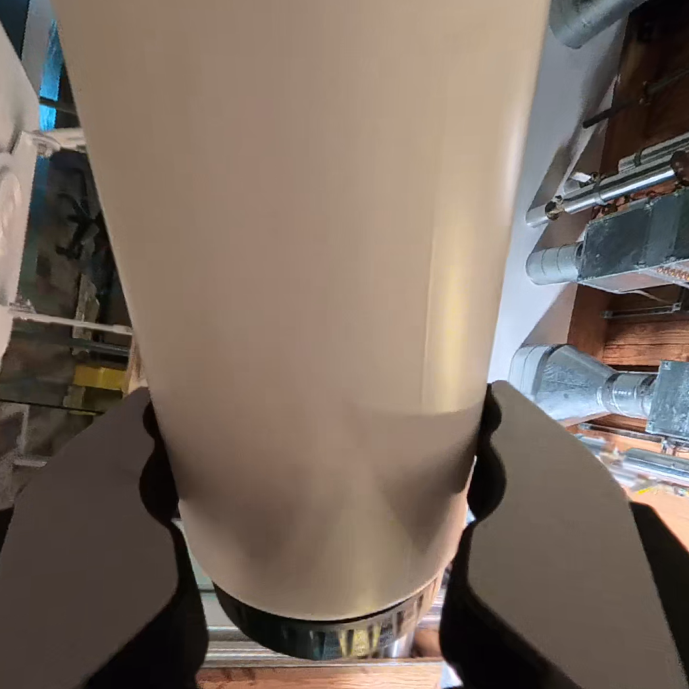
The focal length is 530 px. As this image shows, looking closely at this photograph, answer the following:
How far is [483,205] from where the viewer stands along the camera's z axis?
78 mm

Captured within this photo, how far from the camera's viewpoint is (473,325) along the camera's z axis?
87 mm

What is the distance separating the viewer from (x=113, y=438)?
0.100 meters

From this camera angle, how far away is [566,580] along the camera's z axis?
7.2cm

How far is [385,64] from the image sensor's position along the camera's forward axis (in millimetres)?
64

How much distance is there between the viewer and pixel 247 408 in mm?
83

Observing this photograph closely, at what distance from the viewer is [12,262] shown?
0.444 m

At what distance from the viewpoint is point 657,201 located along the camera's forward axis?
2409mm
